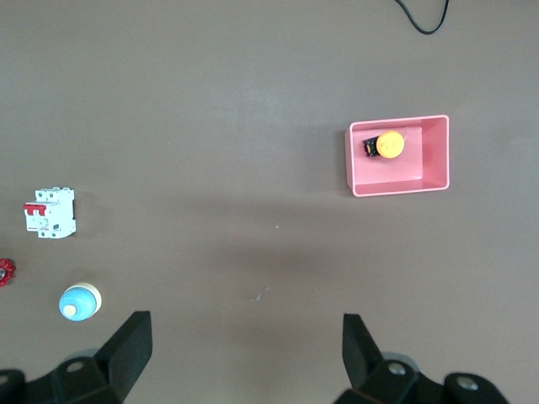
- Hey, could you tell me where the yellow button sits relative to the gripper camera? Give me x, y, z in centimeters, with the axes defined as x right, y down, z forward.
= (16.9, -8.5, 46.2)
